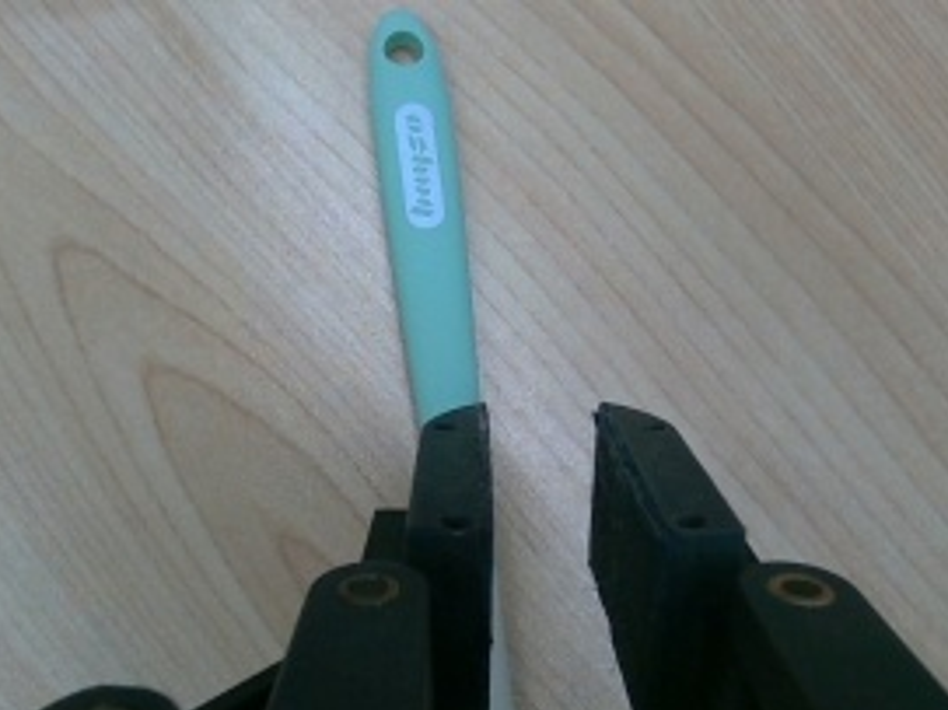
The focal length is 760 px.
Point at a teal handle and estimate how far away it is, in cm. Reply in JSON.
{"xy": [425, 239], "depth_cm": 14.0}
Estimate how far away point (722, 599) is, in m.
0.075
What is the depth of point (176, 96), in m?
0.143
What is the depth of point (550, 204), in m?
0.150
